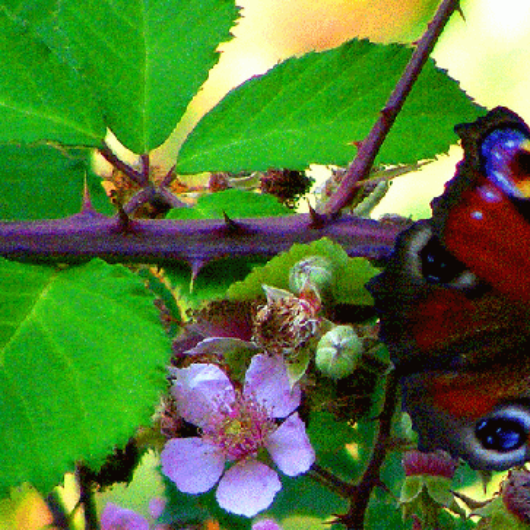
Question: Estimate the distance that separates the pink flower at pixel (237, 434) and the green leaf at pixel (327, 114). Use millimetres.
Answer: approximately 49 millimetres

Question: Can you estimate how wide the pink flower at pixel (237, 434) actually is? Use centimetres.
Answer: approximately 2.2 centimetres

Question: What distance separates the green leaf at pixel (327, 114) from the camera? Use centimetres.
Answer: approximately 20.2 centimetres

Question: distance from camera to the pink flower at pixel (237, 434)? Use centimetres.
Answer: approximately 19.1 centimetres

